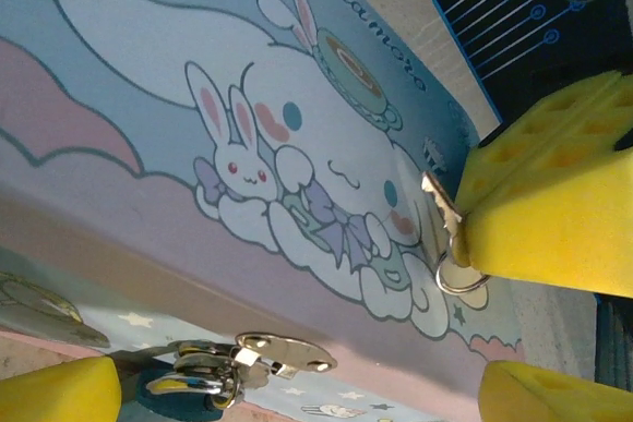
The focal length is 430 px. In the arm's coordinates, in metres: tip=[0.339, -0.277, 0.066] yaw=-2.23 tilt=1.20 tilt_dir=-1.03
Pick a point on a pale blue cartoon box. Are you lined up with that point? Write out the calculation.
Pale blue cartoon box: pixel (140, 85)
Spot straight below the gripper: (298, 382)
Gap right in the image ≈ -0.054 m
Gap up in the image ≈ 0.033 m
Image right, in the arm's axes = (cos(yaw), sin(yaw)) = (cos(-2.23), sin(-2.23)) = (-0.612, -0.790)
Image up, in the arm's axes = (-sin(yaw), cos(yaw)) = (0.790, -0.612)
Move = gap right × image right + gap up × image up = -0.054 × (-0.612, -0.790) + 0.033 × (0.790, -0.612) = (0.059, 0.022) m
New position = tip + move = (0.339, -0.277) + (0.059, 0.022) = (0.398, -0.255) m
Length of the move = √(0.059² + 0.022²) = 0.063 m
Lined up (within 0.02 m)? 0.063 ≥ 0.02, so no
